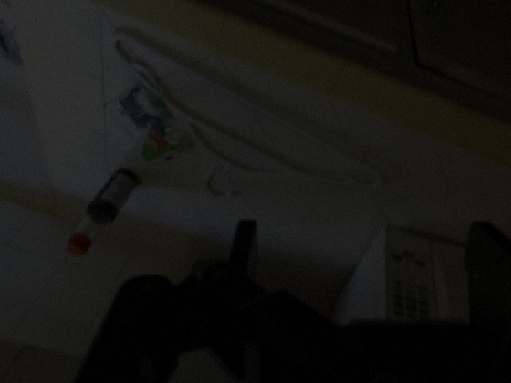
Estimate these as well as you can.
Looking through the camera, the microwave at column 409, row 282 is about 0.560 metres away.
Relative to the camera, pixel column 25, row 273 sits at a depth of 0.775 metres.
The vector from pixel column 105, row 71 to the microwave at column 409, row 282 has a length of 0.530 metres.
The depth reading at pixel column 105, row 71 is 0.565 metres.
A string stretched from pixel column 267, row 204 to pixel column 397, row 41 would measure 0.335 metres.
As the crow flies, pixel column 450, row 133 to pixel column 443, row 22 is 0.274 metres.
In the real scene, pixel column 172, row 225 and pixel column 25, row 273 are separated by 0.282 metres, point to point.
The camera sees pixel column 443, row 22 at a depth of 0.659 metres.
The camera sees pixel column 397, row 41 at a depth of 0.576 metres.
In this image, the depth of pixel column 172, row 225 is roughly 0.798 metres.
